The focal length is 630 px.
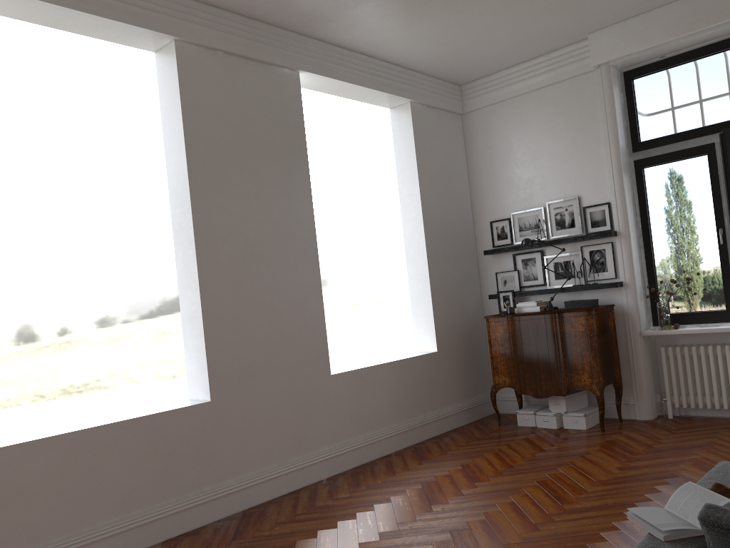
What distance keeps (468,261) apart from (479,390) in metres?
1.53

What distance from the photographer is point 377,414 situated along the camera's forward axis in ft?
20.1

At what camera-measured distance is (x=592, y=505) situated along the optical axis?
4.18 m

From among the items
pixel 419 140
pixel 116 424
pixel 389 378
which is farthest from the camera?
pixel 419 140

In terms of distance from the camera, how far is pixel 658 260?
6.56 meters

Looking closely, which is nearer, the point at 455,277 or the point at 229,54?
the point at 229,54

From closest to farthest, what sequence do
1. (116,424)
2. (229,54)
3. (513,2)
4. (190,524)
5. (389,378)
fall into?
(116,424) → (190,524) → (229,54) → (513,2) → (389,378)

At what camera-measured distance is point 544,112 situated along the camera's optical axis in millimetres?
7011

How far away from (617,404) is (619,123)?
2896 mm

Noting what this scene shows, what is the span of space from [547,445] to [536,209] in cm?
266

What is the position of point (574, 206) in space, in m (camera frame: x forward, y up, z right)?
(6.81, 0.87, 2.25)

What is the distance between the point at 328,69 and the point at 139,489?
4027 millimetres

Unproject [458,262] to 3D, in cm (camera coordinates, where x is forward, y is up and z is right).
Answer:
(739, 29, 110)

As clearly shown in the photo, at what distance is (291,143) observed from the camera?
5629 mm

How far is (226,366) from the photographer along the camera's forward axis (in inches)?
193

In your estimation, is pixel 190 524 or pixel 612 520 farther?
pixel 190 524

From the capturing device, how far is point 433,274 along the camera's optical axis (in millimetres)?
7012

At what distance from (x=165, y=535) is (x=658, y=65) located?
6256mm

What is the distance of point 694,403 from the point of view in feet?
20.5

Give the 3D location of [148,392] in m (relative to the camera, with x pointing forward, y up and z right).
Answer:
(18.20, -3.00, -6.23)

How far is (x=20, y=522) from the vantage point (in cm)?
375

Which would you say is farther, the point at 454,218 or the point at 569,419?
the point at 454,218

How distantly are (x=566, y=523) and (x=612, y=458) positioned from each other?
1.52m
